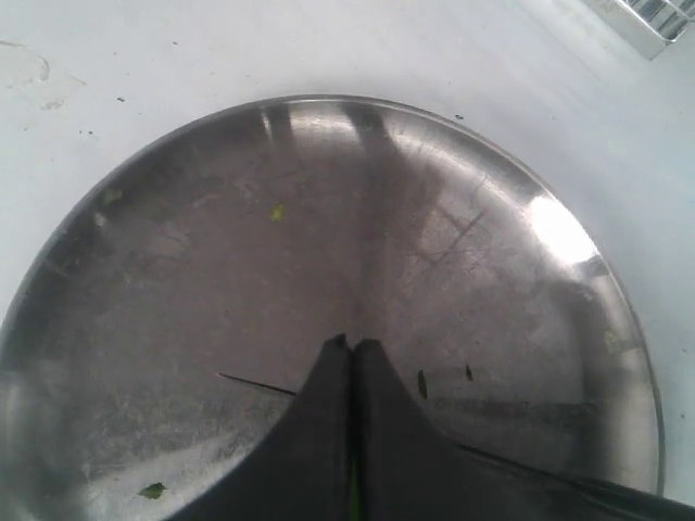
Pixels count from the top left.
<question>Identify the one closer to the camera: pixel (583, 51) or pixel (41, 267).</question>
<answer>Pretty sure it's pixel (41, 267).</answer>
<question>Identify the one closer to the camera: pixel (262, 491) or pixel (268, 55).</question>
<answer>Pretty sure it's pixel (262, 491).</answer>
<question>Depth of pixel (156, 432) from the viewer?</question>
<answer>Estimated at 211 mm.</answer>
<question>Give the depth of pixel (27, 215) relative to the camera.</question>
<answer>Pixel (27, 215) sits about 236 mm away.</answer>
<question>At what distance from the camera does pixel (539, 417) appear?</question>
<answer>Pixel (539, 417) sits about 239 mm away.</answer>
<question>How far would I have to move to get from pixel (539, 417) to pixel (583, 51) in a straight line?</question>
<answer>Best guess: 218 mm.</answer>
